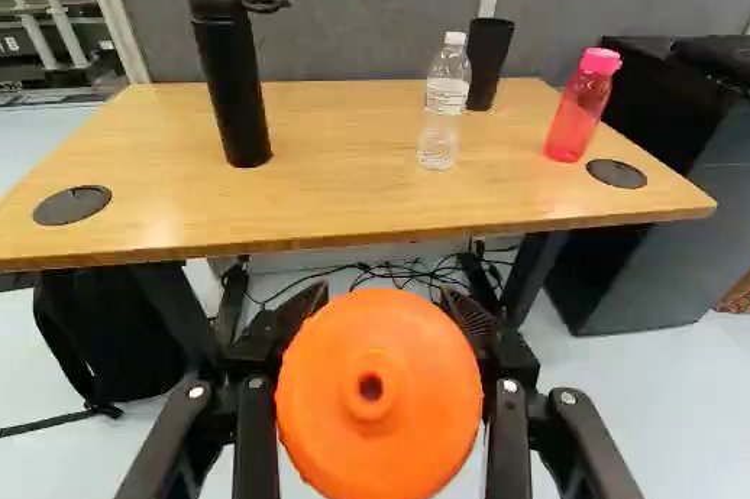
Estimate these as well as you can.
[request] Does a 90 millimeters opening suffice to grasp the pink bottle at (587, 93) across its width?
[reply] Yes
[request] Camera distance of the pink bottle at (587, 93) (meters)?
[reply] 0.540 meters
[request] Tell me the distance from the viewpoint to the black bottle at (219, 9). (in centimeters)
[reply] 42.5 centimeters
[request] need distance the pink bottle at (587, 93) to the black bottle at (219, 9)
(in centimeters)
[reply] 53.8 centimeters
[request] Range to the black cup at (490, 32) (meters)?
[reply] 0.666 meters
